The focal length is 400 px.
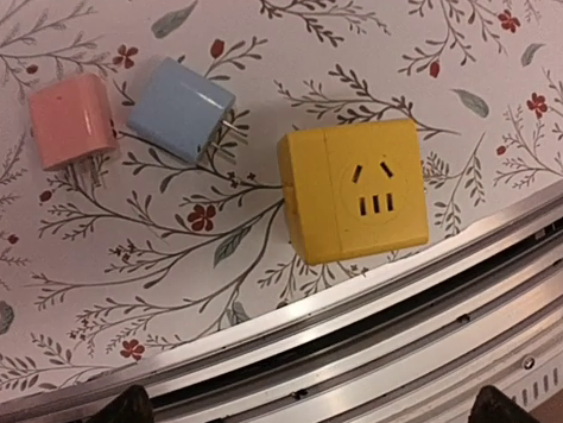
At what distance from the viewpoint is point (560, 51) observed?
0.781ft

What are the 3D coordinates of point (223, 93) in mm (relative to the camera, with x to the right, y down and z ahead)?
(-29, -59, 196)

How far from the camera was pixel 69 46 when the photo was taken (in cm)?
20.8

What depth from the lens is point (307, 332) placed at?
0.238m

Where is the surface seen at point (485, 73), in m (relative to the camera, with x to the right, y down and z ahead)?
(0.134, -0.092, 0.233)

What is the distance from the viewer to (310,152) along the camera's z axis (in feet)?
0.550

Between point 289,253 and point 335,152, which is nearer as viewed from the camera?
point 335,152

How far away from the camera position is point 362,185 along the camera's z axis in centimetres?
17.1

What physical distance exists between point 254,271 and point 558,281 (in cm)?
22.5

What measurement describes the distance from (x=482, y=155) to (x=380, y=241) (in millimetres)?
119

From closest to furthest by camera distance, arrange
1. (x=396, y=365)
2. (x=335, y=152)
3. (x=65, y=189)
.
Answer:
(x=335, y=152), (x=65, y=189), (x=396, y=365)

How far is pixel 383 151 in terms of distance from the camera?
0.559 ft

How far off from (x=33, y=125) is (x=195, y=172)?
95 mm

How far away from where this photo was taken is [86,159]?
8.36 inches

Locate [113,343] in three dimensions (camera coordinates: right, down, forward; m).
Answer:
(-0.104, 0.080, 0.225)

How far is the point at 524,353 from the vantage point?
0.822 ft

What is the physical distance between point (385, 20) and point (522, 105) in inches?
4.41

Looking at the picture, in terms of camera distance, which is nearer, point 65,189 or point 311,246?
point 311,246

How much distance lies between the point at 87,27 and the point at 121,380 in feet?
0.711

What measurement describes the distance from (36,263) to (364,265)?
0.200m

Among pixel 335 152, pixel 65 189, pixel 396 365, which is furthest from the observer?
pixel 396 365

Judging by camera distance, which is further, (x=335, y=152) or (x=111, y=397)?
(x=111, y=397)

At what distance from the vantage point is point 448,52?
0.230 m
